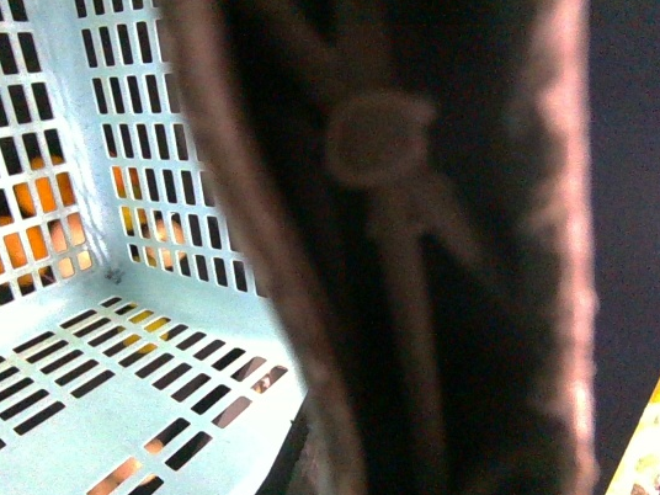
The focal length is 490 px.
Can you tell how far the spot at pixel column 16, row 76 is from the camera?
~0.263 m.

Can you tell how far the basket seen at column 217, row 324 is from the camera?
~0.293 m.

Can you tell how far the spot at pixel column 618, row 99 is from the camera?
~0.109 m.

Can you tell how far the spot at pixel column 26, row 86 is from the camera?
~0.267 m.

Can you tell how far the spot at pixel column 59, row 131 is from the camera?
~0.283 m.

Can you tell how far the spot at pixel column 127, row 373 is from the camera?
~0.256 m.

